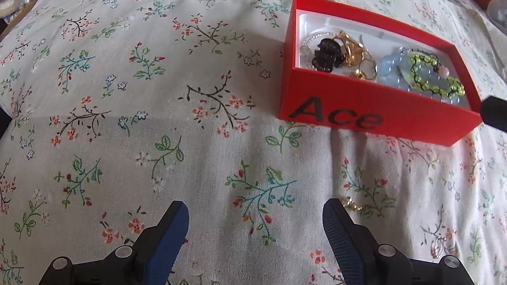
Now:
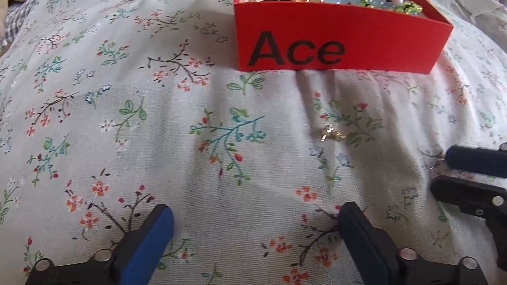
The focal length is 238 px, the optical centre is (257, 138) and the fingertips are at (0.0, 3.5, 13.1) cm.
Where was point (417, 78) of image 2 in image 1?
[438, 150]
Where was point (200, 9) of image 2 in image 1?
[245, 28]
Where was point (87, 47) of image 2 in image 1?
[118, 47]
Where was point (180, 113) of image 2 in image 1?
[218, 161]
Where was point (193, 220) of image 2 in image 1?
[223, 267]
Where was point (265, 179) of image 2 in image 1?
[288, 242]
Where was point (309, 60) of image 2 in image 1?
[347, 122]
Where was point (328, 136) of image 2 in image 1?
[346, 206]
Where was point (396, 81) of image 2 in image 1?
[419, 155]
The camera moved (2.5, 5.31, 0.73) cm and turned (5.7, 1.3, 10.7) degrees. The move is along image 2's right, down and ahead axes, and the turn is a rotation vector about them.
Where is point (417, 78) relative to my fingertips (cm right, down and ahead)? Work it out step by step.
Match in image 1: (438, 150)
Lens distortion: too large to triangulate
Estimated depth: about 17.5 cm
Right of the camera: about 14.4 cm
Down from the camera: about -5.4 cm
Offset = (right, down, depth) - fingertips = (14.4, -5.4, 17.5) - (0.0, 3.5, 13.1) = (14.4, -8.9, 4.4) cm
Is that point where the fingertips would close? no
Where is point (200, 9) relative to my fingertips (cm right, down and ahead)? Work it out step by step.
Match in image 1: (245, 28)
Lens distortion: too large to triangulate
Estimated depth: about 22.3 cm
Right of the camera: about -6.1 cm
Down from the camera: about -13.9 cm
Offset = (right, down, depth) - fingertips = (-6.1, -13.9, 22.3) - (0.0, 3.5, 13.1) = (-6.1, -17.4, 9.2) cm
Is that point where the fingertips would close? no
